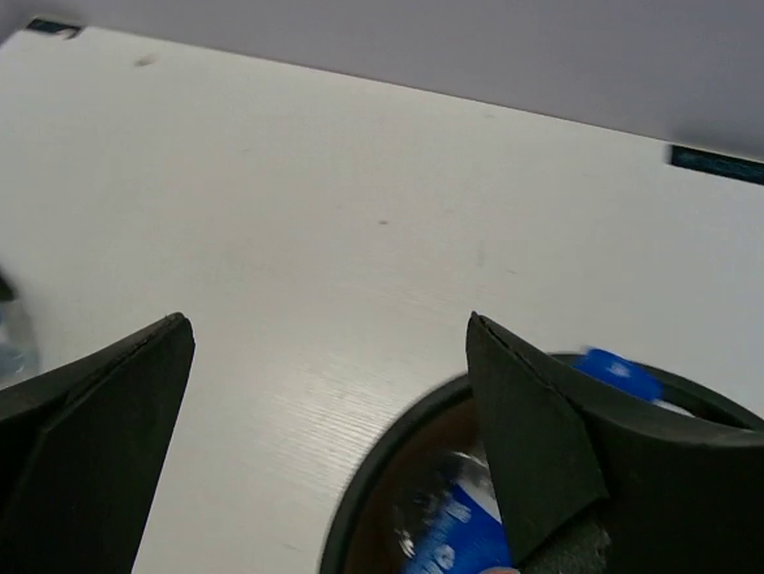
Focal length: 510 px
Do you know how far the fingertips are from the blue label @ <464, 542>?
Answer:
Close to 88 mm.
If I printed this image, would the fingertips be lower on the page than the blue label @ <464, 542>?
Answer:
No.
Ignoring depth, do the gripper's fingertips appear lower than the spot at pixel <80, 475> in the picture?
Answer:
No.
